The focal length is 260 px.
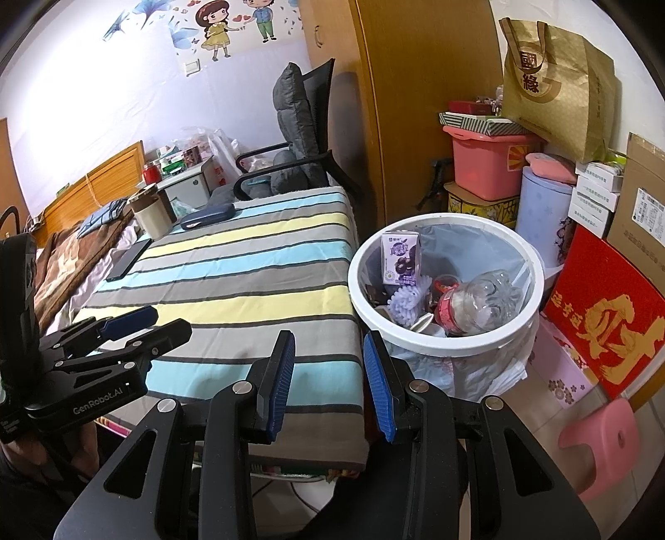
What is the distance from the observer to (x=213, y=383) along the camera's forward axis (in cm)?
22.0

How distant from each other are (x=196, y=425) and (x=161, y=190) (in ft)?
2.00

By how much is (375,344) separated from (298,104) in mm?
667

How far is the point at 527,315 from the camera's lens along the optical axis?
0.18m

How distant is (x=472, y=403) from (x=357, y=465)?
128 mm

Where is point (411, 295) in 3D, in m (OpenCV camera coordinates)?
(0.104, 0.025, 0.296)

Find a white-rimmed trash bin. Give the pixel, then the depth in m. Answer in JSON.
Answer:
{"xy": [449, 351], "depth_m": 0.192}

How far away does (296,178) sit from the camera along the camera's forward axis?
0.70 metres

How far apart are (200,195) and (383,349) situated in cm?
105.7

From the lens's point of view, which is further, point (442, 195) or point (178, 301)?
point (442, 195)

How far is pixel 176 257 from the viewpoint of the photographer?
17.69 inches

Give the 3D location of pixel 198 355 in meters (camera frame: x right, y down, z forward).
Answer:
(-0.143, 0.090, 0.251)

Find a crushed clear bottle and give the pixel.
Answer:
[477, 299]

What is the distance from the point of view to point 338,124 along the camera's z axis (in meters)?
0.91

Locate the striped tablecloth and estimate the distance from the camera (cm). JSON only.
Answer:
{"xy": [249, 270], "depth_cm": 36.7}

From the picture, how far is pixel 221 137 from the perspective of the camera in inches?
42.65

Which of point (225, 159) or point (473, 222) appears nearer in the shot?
point (473, 222)

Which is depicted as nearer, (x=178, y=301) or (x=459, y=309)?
(x=459, y=309)

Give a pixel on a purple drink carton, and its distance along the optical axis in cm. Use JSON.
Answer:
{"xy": [401, 258], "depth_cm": 32.5}

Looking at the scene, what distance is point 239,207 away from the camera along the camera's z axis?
58.4cm

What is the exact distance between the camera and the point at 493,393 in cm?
23.0
